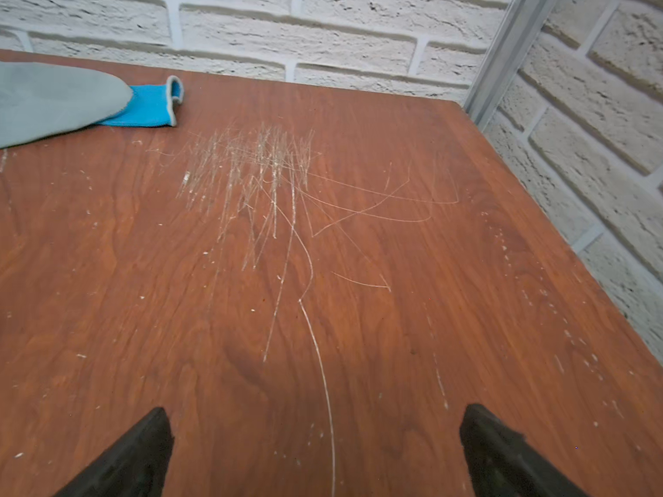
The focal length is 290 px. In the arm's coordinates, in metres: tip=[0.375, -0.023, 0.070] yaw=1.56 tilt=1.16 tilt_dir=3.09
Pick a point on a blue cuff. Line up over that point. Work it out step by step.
Blue cuff: pixel (148, 112)
Spot straight below the gripper: (299, 455)
Gap right in the picture ≈ -0.159 m
Gap up in the picture ≈ 0.268 m
Picture right, in the arm's axes = (cos(yaw), sin(yaw)) = (cos(1.56), sin(1.56)) = (0.011, 1.000)
Picture up, in the arm's axes = (-sin(yaw), cos(yaw)) = (-1.000, 0.011)
Move = gap right × picture right + gap up × picture up = -0.159 × (0.011, 1.000) + 0.268 × (-1.000, 0.011) = (-0.270, -0.156) m
New position = tip + move = (0.375, -0.023) + (-0.270, -0.156) = (0.105, -0.179) m
Length of the move = √((-0.270)² + (-0.156)²) = 0.312 m
Lined up already (within 0.02 m)? 0.312 ≥ 0.02, so no
